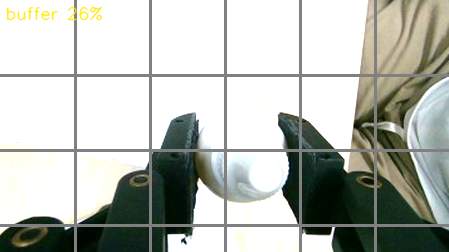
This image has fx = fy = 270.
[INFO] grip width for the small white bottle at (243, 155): 1.1 inches.
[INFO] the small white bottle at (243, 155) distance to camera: 3.2 inches.
